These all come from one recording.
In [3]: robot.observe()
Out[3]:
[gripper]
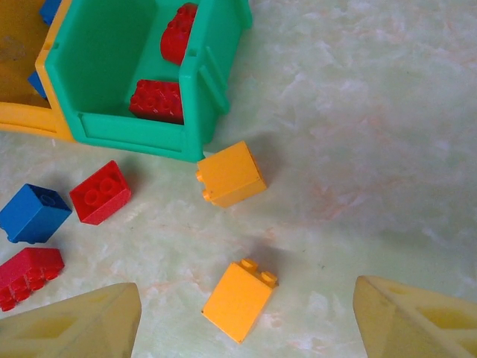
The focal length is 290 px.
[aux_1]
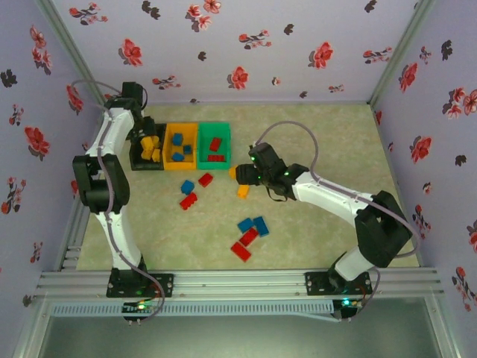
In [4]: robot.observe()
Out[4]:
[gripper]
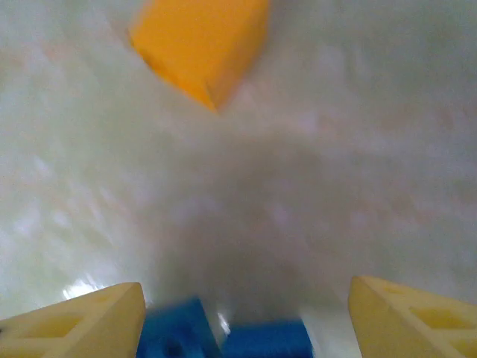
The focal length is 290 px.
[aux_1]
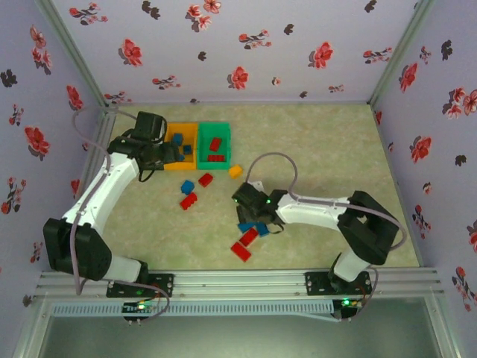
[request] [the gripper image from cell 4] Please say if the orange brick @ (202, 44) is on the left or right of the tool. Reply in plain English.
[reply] I'm going with left.
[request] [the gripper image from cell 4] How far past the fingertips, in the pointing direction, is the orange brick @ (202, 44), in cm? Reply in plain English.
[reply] Around 3.1cm to go.
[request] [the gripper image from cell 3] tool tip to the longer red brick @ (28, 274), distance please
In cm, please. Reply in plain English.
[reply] The fingertips are 21.9cm from the longer red brick @ (28, 274).
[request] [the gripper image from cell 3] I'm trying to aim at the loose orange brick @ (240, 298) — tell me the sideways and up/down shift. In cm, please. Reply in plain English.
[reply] Go 0.2cm to the left and 7.1cm down.
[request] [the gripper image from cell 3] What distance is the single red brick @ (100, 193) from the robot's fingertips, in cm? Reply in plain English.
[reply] Roughly 19.1cm.
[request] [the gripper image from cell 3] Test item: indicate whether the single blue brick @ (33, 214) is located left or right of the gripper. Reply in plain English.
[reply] Hmm, left.
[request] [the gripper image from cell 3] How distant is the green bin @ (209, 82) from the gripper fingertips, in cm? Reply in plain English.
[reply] About 15.0cm from the green bin @ (209, 82).
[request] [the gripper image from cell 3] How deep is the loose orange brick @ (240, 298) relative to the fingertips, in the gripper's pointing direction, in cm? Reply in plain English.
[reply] Approx. 6.3cm.
